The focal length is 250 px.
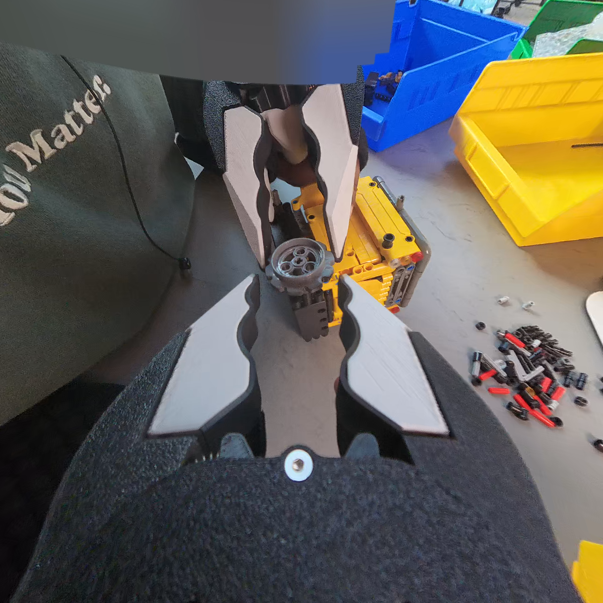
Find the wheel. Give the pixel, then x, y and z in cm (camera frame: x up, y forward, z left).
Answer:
(298,262), at (2.2, 14.6, 0.2)

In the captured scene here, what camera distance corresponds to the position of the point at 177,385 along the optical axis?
72 mm

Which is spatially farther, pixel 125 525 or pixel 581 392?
pixel 581 392

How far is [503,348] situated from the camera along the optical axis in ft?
0.772

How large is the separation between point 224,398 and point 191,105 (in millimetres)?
369

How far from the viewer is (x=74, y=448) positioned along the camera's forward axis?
0.179 meters

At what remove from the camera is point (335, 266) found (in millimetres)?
184

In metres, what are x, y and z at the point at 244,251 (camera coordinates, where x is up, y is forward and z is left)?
(0.059, 0.296, 0.067)

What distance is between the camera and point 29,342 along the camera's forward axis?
15.6cm

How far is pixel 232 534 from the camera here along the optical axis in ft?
0.140

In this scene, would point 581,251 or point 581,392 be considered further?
point 581,251

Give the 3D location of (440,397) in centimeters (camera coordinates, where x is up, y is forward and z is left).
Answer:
(-2.6, 7.0, -3.8)

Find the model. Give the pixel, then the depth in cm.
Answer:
(375,241), 18.9 cm

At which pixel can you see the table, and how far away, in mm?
(457, 293), 271 mm

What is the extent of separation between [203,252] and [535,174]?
0.468 m

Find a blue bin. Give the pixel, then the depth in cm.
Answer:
(440,65), 32.3 cm

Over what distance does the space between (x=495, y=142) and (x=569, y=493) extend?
0.439 metres

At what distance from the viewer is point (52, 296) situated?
0.162 meters

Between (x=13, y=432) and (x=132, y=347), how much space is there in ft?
0.295

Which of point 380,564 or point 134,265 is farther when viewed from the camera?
point 134,265

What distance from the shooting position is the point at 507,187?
0.935 feet
